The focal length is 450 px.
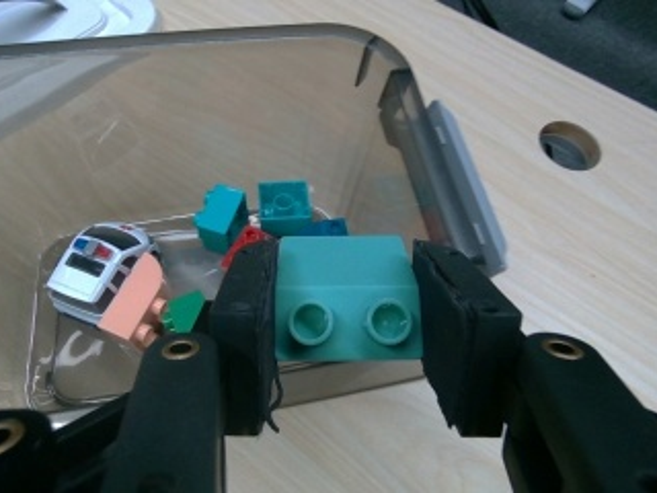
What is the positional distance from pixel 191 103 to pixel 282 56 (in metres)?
0.055

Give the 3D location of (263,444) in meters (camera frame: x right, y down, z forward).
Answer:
(-0.036, 0.110, 0.245)

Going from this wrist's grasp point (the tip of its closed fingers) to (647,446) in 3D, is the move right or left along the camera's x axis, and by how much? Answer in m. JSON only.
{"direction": "right", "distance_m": 0.032}

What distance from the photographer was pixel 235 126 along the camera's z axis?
24.8 centimetres

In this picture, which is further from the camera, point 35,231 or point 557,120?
point 557,120

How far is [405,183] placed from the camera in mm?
199

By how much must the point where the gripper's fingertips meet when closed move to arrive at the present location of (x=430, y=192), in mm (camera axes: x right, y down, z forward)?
(36, -28, 65)

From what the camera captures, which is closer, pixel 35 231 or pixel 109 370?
pixel 109 370

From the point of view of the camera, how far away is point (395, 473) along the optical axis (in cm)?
24.6

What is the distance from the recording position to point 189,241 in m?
0.290

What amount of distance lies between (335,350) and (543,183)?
0.308 meters

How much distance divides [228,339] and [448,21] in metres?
0.435

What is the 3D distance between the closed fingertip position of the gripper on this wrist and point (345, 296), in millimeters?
21

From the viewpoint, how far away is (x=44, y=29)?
1.156 ft

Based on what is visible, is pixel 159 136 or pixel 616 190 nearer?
pixel 159 136

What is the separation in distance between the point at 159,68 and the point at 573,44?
5.092 feet

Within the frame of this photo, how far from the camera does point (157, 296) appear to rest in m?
0.240

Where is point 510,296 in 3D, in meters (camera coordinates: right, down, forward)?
(0.120, 0.033, 0.300)

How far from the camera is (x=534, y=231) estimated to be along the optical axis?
325mm

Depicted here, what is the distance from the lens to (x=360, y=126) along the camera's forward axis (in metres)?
0.236

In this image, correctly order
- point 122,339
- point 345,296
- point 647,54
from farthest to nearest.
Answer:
1. point 647,54
2. point 122,339
3. point 345,296

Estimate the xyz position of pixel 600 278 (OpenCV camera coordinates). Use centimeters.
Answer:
(18.6, 2.2, 31.4)

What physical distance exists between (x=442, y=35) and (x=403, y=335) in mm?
394

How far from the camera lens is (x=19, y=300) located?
26.6 centimetres

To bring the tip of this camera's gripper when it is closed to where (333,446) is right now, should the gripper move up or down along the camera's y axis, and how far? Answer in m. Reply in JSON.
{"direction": "down", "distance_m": 0.105}

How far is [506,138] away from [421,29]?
13.6cm

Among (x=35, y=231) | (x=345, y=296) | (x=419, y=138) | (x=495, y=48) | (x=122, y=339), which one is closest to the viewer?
(x=345, y=296)
